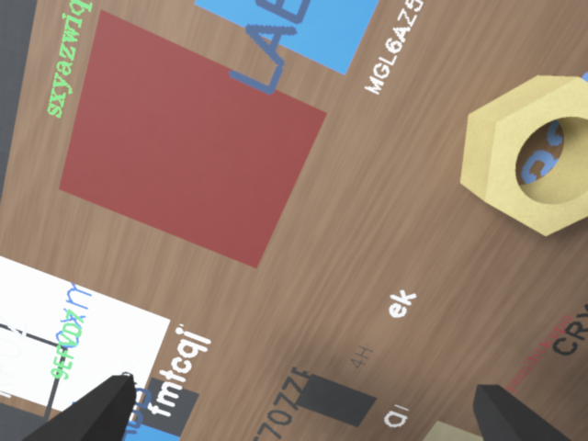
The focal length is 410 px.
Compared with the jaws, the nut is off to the right.
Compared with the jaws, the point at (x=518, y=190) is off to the right.
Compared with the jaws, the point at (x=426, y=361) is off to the right.
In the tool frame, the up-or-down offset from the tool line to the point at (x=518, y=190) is 4.0 cm up.
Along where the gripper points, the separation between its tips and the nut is 3.7 cm.
